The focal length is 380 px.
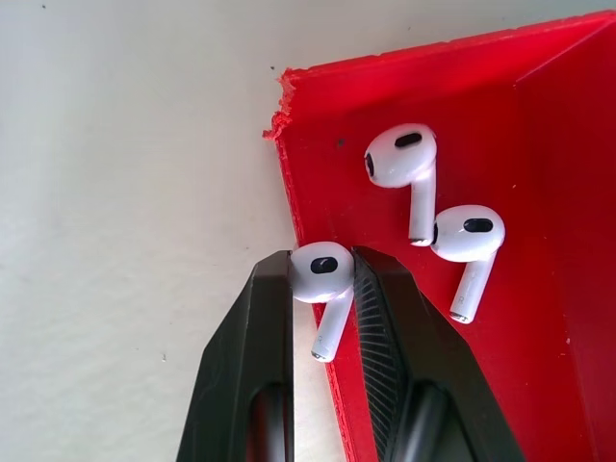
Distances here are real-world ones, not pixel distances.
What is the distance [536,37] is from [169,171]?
112mm

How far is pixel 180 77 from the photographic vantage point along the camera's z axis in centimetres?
12.3

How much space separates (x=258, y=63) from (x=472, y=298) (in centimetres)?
10.1

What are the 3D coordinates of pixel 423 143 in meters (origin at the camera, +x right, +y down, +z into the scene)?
(0.033, -0.024, 0.104)

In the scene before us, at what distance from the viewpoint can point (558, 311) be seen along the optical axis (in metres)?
0.127

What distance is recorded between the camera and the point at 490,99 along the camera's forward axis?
0.126 metres

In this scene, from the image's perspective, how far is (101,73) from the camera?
122 millimetres

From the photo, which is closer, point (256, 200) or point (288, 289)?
point (288, 289)

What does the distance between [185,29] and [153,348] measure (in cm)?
10.5

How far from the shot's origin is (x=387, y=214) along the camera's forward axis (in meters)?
0.120

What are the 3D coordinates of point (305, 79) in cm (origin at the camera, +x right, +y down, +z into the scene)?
(0.1, -3.6, 9.0)

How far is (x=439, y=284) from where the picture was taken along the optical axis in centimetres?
12.0

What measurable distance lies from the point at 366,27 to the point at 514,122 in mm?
59

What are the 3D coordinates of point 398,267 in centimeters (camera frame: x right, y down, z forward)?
(2.1, 0.8, 8.2)

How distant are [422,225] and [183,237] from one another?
2.92 inches

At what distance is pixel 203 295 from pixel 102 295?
32mm

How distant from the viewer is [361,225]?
0.119 metres

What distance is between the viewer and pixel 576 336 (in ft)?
0.409

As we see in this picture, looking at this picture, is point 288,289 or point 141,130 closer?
point 288,289

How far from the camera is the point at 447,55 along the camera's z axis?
9.4 centimetres

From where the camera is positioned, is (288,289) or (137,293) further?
(137,293)
